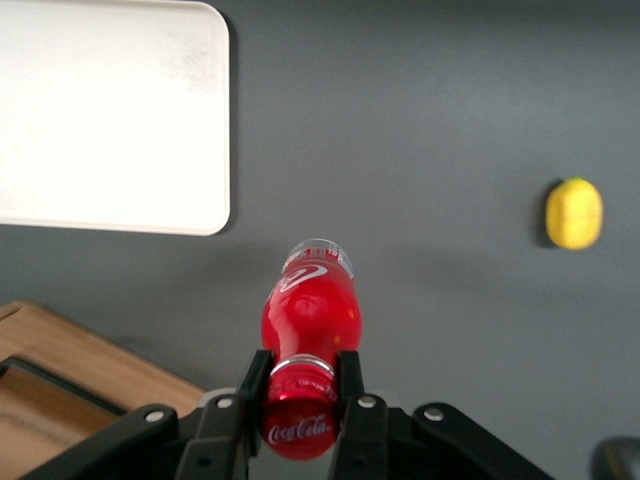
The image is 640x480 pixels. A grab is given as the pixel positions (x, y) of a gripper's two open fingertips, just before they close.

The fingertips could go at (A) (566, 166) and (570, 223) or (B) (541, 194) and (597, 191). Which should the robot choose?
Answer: B

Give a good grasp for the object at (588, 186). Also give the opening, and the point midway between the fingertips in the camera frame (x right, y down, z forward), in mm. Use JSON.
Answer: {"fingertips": [[532, 216], [602, 213]], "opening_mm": 86, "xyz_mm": [301, -32, 474]}

